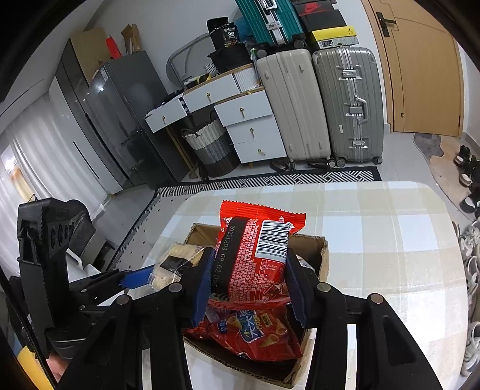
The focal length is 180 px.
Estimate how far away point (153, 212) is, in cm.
167.1
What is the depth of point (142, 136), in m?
1.48
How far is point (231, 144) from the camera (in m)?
1.48
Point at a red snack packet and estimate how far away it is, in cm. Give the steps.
Location: (252, 243)
Opposite edges: (217, 253), (284, 263)
Span in pixels = √((284 - 217)² + (263 - 253)²) = 68 px
Actual span ≈ 4.1 cm
Distance = focal length × actual span / span in pixels = 180 × 4.1 / 68 = 10.9 cm
